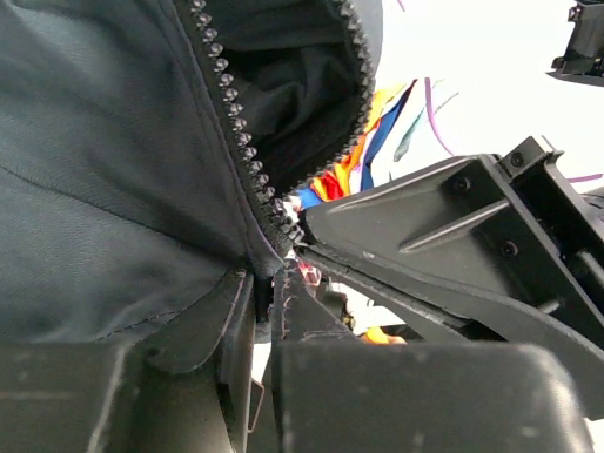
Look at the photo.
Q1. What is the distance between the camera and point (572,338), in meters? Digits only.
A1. 0.149

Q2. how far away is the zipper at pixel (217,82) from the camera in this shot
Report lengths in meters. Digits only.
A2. 0.120

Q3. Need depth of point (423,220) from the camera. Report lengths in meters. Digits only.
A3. 0.168

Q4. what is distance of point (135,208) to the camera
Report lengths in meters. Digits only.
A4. 0.150

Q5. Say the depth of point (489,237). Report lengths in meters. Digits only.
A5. 0.172

